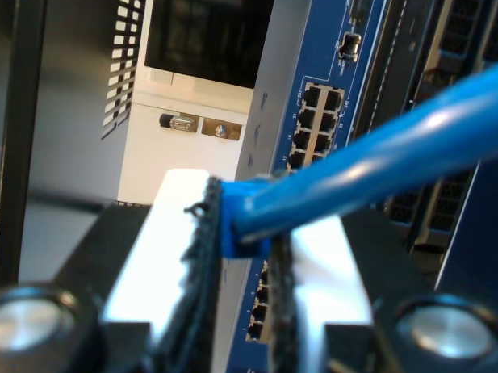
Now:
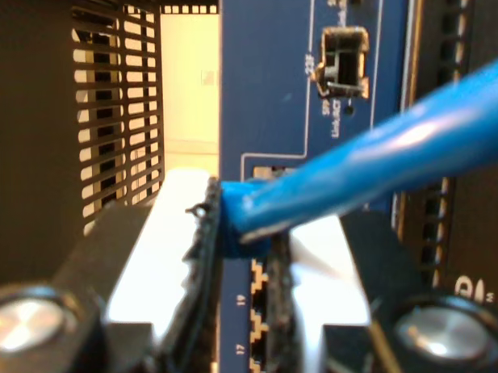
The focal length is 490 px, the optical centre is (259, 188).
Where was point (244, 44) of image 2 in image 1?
[314, 31]
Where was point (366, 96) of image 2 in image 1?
[355, 61]
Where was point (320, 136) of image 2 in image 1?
[335, 73]
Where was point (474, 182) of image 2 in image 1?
[388, 98]
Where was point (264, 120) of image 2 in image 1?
[315, 63]
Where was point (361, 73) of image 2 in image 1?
[355, 52]
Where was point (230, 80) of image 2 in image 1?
[305, 44]
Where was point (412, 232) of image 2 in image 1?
[364, 114]
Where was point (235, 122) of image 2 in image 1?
[303, 62]
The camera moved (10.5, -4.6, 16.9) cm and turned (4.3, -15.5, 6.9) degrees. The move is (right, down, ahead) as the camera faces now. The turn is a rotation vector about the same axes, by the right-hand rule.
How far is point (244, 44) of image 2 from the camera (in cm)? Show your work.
Same point in image 1: (314, 31)
Lens distortion: small
With the camera's turn undone = (314, 31) rotated by (-4.3, 15.5, -6.9) degrees = (434, 48)
Parallax in x = 434 − 244 = 190 px
Pixels from centre = 434 − 259 = 175 px
Depth = (focal length × move right − pixels from centre × move ahead) ÷ parallax = (490 × 10.5 − 175 × 16.9) ÷ 190 = (5145 − 2957.5) ÷ 190 = 2187.5 ÷ 190 = 11.5 cm
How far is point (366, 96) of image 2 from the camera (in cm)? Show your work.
Same point in image 1: (355, 61)
Lens distortion: small
With the camera's turn undone = (355, 61) rotated by (-4.3, 15.5, -6.9) degrees = (485, 70)
Parallax in x = 485 − 366 = 119 px
Pixels from centre = 485 − 259 = 226 px
Depth = (focal length × move right − pixels from centre × move ahead) ÷ parallax = (490 × 10.5 − 226 × 16.9) ÷ 119 = (5145 − 3819.4) ÷ 119 = 1325.6 ÷ 119 = 11.1 cm
